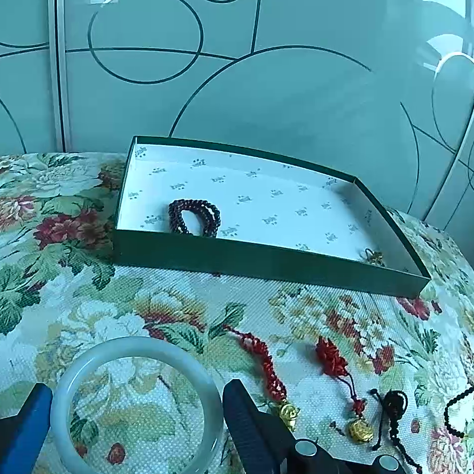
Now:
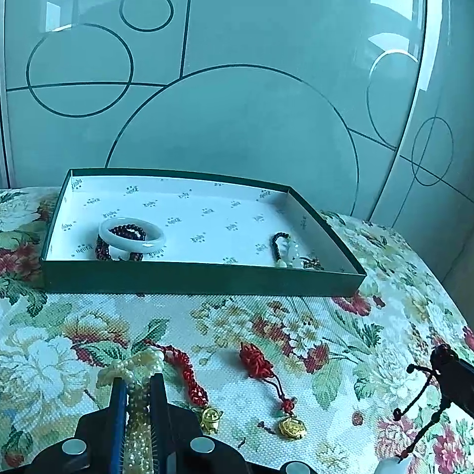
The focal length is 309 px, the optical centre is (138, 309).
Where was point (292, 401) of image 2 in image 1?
[362, 402]
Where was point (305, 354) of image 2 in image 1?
[373, 354]
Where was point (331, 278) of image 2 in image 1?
[397, 278]
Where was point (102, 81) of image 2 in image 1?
[170, 49]
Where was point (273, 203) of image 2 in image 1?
[339, 192]
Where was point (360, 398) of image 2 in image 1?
[418, 406]
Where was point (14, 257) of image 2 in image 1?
[76, 223]
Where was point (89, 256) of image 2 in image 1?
[161, 228]
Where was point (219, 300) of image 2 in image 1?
[294, 288]
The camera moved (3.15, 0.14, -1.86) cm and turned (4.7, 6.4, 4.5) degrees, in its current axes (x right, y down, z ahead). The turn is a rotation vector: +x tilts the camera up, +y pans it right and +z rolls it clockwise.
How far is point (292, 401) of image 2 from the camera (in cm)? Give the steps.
Same point in image 1: (362, 402)
Lens distortion: too large to triangulate
Depth: about 19.5 cm
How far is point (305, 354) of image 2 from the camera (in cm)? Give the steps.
Same point in image 1: (373, 354)
Lens distortion: too large to triangulate
Depth: about 23.3 cm
